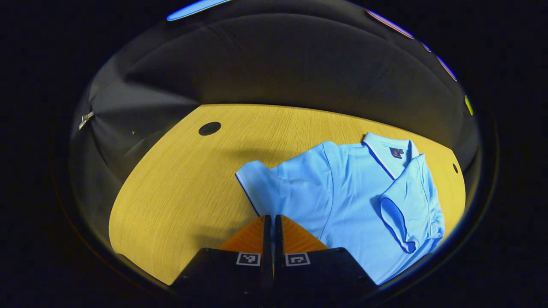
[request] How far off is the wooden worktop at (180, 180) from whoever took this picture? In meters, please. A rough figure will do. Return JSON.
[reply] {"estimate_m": 0.18}
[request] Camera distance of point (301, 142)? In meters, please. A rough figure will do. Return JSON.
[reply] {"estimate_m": 0.23}
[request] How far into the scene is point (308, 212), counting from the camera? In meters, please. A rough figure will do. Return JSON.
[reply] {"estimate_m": 0.15}
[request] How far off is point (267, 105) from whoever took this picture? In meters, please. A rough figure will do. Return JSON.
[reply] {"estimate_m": 0.32}
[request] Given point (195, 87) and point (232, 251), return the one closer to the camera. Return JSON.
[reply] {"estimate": "point (232, 251)"}
